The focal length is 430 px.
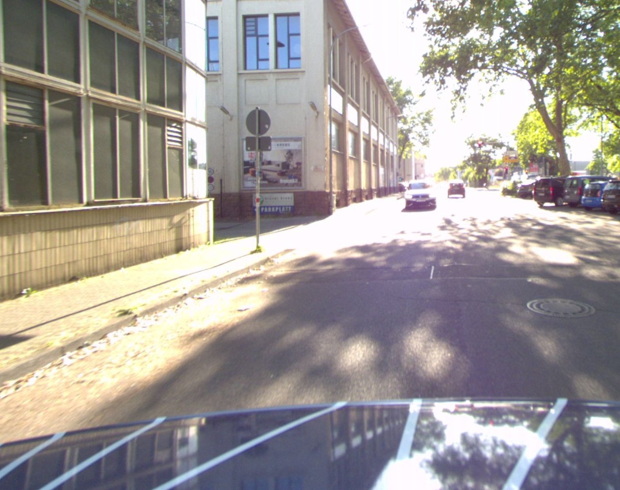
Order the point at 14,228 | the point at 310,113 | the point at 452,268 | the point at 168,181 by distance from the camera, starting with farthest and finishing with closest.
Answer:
the point at 310,113 > the point at 168,181 > the point at 452,268 > the point at 14,228

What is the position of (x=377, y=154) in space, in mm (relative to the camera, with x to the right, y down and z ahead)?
(6436, -8418, 39221)

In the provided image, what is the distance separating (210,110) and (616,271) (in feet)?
63.6

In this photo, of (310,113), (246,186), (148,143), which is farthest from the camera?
(246,186)

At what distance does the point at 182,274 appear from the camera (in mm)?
8830

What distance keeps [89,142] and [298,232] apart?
8.76m

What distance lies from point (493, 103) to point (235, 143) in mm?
22596

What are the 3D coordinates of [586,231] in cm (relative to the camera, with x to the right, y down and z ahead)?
(981, -34, 1348)

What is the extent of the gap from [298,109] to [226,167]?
4443 millimetres

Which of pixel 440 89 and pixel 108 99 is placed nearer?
pixel 108 99

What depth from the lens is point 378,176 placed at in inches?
1531

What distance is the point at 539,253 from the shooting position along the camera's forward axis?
9.63 meters

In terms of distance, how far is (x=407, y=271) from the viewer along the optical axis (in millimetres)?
8383

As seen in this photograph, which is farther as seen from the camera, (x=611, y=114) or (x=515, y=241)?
(x=611, y=114)

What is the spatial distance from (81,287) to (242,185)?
568 inches

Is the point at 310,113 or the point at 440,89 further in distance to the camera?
the point at 440,89

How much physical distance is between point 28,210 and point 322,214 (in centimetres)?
1403

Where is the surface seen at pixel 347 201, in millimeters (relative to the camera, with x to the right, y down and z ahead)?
(2440, -2558, 25734)

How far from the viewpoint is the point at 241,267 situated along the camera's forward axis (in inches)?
365

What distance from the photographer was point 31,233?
276 inches

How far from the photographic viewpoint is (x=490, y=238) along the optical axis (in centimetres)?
1234

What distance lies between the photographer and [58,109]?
24.7 ft

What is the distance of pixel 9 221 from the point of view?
6783 millimetres
